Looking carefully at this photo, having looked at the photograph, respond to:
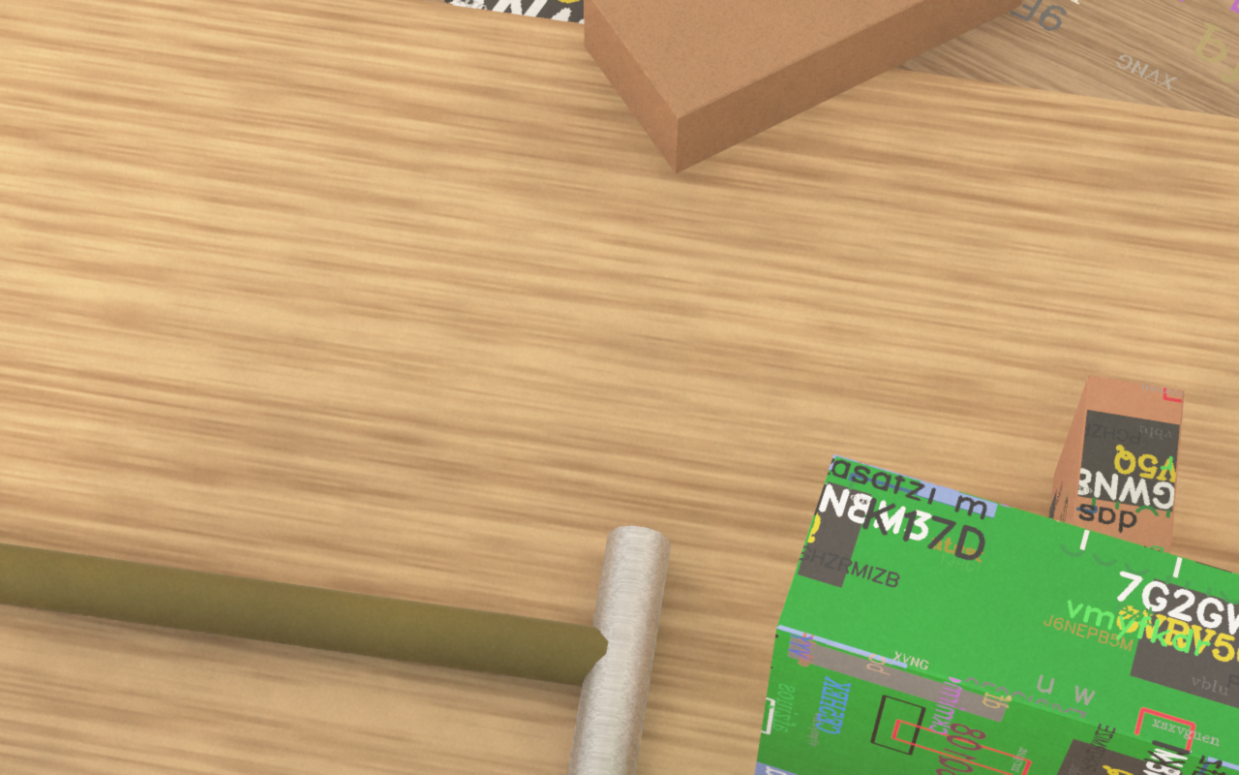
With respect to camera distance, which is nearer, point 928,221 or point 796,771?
point 796,771

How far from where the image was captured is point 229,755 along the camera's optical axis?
0.989 m

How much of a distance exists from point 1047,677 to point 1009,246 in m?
0.464

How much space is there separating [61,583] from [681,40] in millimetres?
367

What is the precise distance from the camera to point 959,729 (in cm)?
69.9

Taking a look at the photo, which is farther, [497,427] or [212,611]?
[497,427]

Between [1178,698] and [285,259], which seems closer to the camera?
[1178,698]

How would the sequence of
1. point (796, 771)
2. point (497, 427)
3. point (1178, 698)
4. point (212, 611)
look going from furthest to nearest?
point (497, 427) → point (212, 611) → point (796, 771) → point (1178, 698)

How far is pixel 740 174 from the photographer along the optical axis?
112.8cm

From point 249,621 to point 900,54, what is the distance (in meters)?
0.411

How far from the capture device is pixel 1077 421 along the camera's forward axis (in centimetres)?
98.7

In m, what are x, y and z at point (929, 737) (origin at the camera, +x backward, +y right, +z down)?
(-0.711, 0.090, 0.102)

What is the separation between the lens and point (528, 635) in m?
0.988

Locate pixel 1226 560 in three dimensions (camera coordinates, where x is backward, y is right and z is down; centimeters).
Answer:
(-103.3, 25.7, 7.3)

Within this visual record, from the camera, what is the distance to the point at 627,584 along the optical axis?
39.28 inches

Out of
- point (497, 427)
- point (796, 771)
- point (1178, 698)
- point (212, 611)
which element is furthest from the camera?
point (497, 427)

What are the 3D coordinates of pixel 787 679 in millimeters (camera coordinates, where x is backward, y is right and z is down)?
(-709, 49, 85)

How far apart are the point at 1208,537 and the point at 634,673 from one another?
25.7cm

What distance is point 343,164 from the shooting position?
3.708 ft

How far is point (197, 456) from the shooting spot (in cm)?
105.5

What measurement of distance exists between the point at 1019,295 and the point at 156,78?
1.366 ft

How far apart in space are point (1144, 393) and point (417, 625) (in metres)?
0.306

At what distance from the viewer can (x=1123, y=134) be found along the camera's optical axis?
3.741ft
